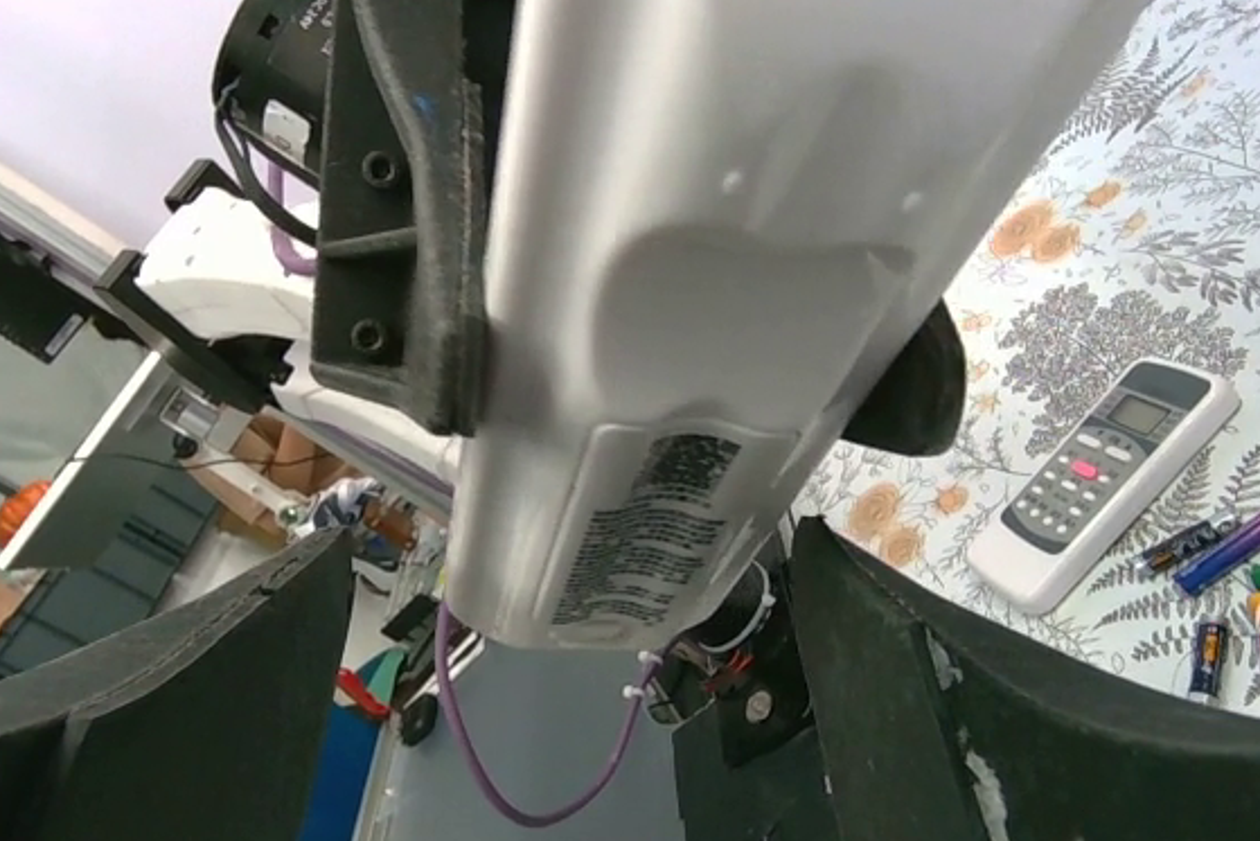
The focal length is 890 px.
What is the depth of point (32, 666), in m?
2.291
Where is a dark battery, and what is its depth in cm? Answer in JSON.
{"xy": [1213, 634], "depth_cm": 33.1}
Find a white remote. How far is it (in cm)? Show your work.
Pixel: (1161, 411)
Opposite edges: (998, 589), (1198, 372)
Size in pixels = sqrt((1198 - 998)^2 + (589 - 372)^2) = 295 px
Real size: about 13.1 cm
Distance = focal length * real size / size in pixels = 890 * 13.1 / 295 = 39.5 cm
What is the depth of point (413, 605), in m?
1.072
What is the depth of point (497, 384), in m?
0.100
